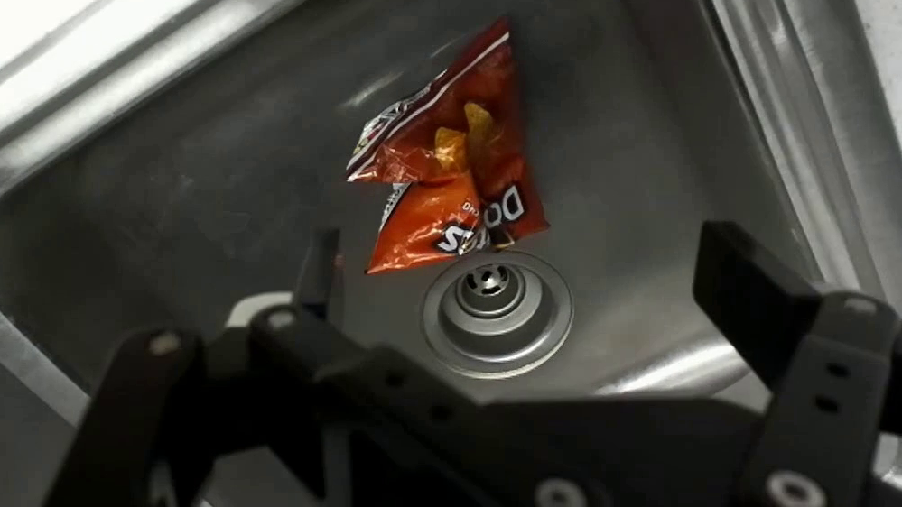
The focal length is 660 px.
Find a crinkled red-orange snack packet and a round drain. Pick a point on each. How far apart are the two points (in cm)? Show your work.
Crinkled red-orange snack packet: at (439, 147), depth ≈ 35.6 cm
Round drain: at (499, 302), depth ≈ 52.3 cm
Difference in the image plane ≈ 13.1 cm
Depth difference = 52.3 − 35.6 = 16.7 cm
Distance = √(difference in the image plane² + depth difference²) = √(13.1² + 16.7²) = 21.2 cm
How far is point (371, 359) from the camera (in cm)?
9.7
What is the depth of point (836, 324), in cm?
10.5
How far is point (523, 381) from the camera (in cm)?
52.5
